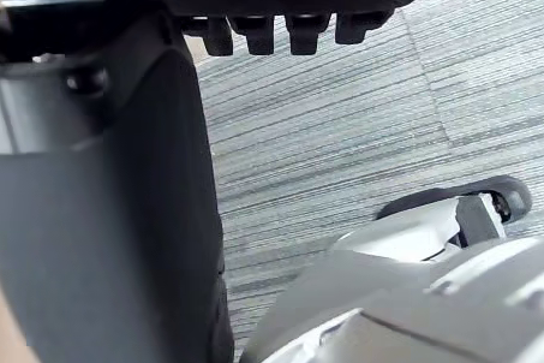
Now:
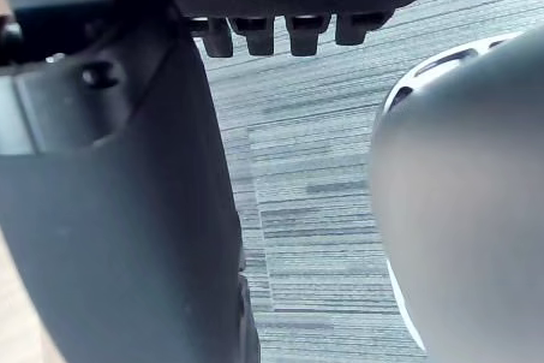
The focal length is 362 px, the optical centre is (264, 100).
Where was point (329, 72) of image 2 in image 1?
[234, 169]
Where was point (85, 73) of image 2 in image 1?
on the gripper
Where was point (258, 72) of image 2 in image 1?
hidden
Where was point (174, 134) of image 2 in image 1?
on the gripper
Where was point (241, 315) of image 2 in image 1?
on the gripper
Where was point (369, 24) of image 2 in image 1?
on the gripper
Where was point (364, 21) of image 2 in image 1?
on the gripper
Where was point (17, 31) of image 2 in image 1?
on the gripper
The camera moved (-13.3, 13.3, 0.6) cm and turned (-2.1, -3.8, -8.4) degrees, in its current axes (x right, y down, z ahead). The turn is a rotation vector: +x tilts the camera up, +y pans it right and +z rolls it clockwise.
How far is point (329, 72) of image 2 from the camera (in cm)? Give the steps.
Same point in image 1: (234, 169)
Lens distortion: small
Corrected for the turn = (234, 169) rotated by (2.1, 3.8, 8.4) degrees = (249, 152)
Shift in x = 249 − 329 = -80 px
Pixels from centre = 249 − 264 = -15 px
Depth = (focal length × move right − pixels from centre × move ahead) / shift = (362 × (-13.3) − (-15) × 0.6) / (-80) = (-4814.6 − (-9)) / (-80) = -4805.6 / (-80) = 60.1 cm
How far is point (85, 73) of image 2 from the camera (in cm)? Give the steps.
Same point in image 1: it moves with the camera, so can't triangulate
Depth ≈ 4.9 cm
